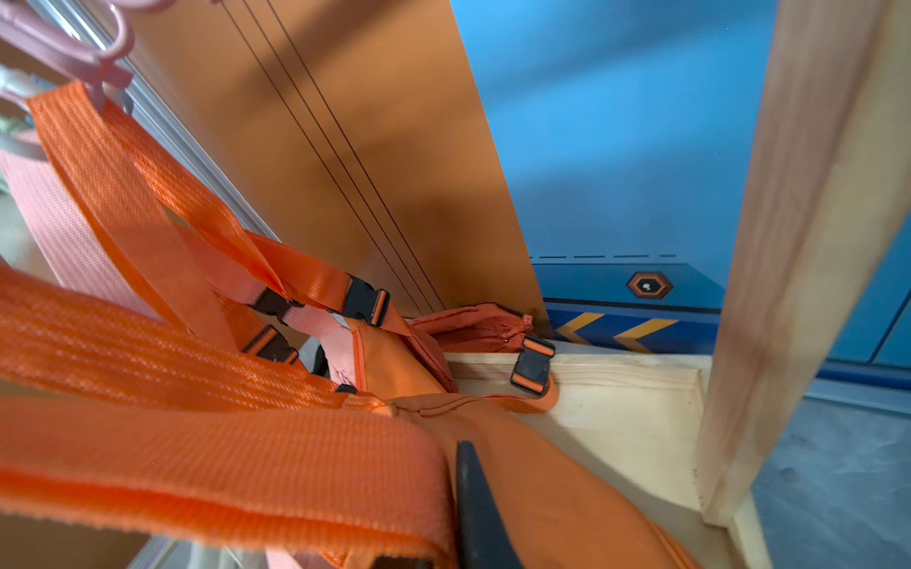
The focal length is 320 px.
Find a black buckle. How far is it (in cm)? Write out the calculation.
Location: (532, 366)
Edges: (517, 359), (549, 371)
Apparent span = sqrt((549 - 517)^2 + (371 - 359)^2) = 34 px
Actual span: about 4.2 cm
Distance from the camera = focal length * actual span / apparent span = 320 * 4.2 / 34 = 39.5 cm
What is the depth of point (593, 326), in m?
0.468
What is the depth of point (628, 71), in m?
0.252
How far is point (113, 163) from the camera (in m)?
0.169
